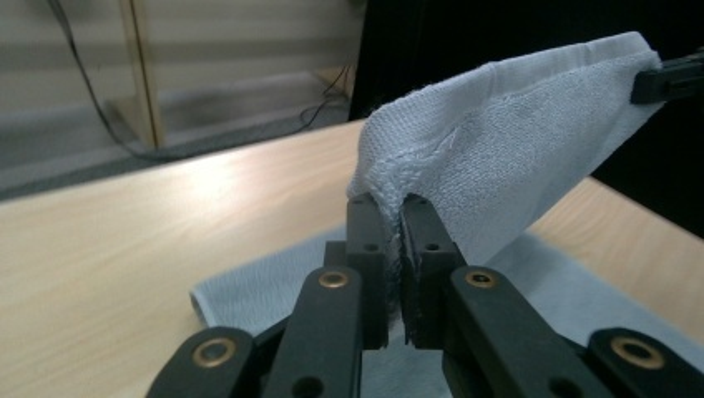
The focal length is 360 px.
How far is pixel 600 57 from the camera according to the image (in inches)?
9.74

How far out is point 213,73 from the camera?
145.4 centimetres

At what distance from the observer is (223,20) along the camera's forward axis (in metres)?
1.362

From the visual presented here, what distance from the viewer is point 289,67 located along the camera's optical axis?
67.44 inches

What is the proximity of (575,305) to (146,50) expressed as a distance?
1.411 metres

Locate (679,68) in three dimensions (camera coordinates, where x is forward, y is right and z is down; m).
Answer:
(0.265, 0.242, -0.097)

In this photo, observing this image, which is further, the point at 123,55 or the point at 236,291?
the point at 123,55

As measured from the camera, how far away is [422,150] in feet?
0.445

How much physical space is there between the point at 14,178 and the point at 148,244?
1250mm

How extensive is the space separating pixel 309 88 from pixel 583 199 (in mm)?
1886

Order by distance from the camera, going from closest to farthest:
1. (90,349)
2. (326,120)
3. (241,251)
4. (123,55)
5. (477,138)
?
(477,138) < (90,349) < (241,251) < (123,55) < (326,120)

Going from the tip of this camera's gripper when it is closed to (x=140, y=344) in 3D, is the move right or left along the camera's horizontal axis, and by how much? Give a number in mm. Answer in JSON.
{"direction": "left", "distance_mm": 160}

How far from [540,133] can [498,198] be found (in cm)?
5.2

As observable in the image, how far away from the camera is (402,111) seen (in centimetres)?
13.4

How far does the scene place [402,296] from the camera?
9.8 cm

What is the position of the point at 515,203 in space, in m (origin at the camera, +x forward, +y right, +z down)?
(0.200, 0.091, 0.002)

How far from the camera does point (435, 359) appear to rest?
0.938ft

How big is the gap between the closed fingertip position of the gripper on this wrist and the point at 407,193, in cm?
1.6

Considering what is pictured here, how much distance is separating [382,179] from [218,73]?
61.12 inches

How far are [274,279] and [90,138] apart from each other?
1.458 m

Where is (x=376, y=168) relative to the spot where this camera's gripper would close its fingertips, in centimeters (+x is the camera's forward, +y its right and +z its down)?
(0.6, -0.2, -1.8)

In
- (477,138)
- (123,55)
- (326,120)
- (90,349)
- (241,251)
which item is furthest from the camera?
(326,120)

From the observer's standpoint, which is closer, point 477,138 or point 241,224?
point 477,138

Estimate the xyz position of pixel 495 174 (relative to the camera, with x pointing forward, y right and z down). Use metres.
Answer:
(0.181, 0.072, -0.012)

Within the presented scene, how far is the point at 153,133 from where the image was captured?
4.569 feet

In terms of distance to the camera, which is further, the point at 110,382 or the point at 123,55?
the point at 123,55

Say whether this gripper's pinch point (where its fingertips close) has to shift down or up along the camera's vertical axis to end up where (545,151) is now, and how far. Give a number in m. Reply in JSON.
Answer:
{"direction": "up", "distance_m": 0.035}
